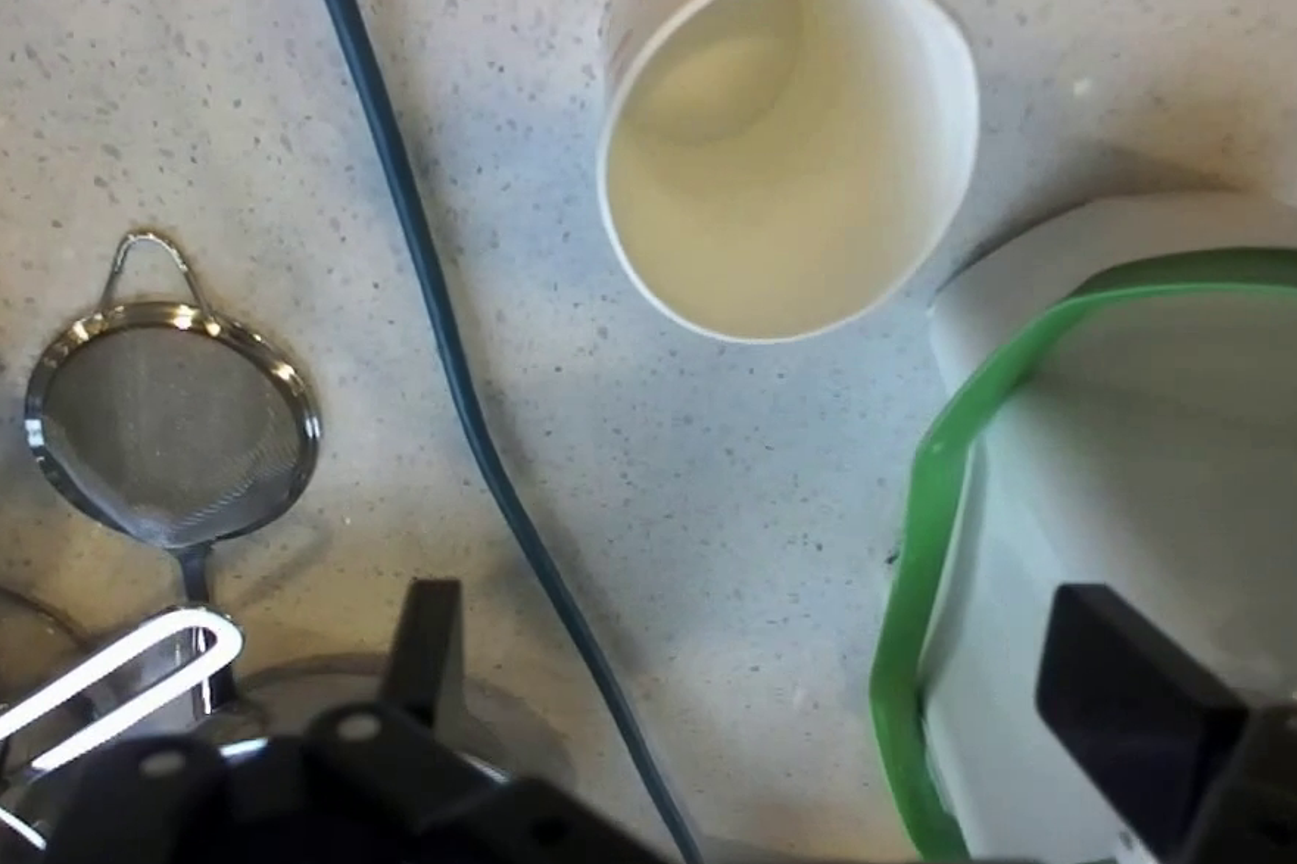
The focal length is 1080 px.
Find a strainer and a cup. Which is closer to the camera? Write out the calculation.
Strainer: pixel (168, 411), depth ≈ 37.7 cm
Cup: pixel (791, 72), depth ≈ 32.8 cm
Depths: 32.8 < 37.7
Closer: cup
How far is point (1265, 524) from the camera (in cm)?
23.5
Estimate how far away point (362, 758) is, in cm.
10.9
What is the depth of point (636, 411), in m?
0.407
